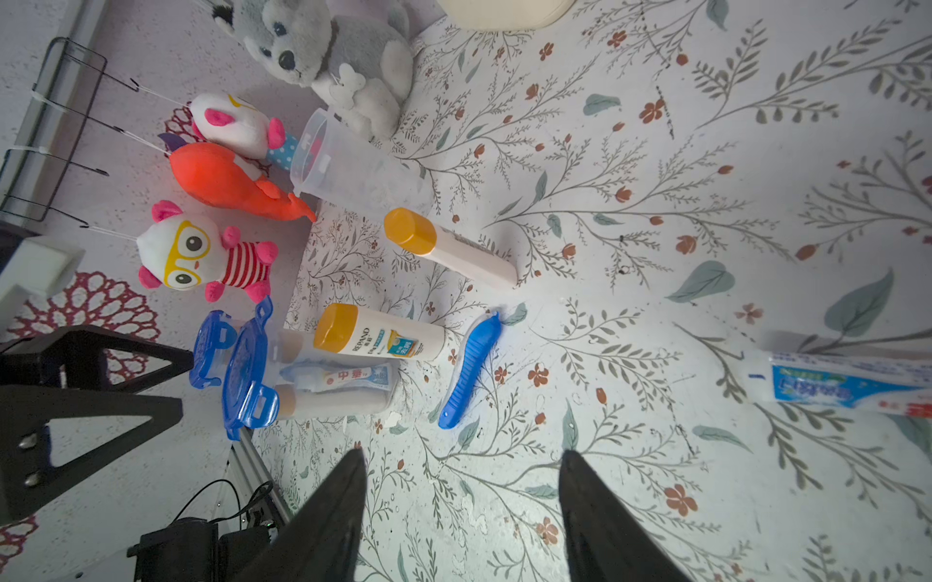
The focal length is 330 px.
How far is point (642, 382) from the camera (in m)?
0.206
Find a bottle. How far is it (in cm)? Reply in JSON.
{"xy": [412, 231], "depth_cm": 20.6}
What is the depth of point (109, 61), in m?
0.510
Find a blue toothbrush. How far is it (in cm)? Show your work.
Position in the image: (483, 334)
Endpoints: (440, 427), (492, 313)
Size in pixels = √((492 − 440)² + (427 − 313)²) = 125 px
True size ≈ 10.6 cm
Distance = focal length × true size ÷ size in pixels = 330 × 10.6 ÷ 125 = 28.0 cm
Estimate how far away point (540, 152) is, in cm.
30.4
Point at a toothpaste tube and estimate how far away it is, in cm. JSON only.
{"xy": [813, 380], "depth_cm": 14.6}
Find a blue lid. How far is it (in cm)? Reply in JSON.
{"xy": [215, 334], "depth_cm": 39.9}
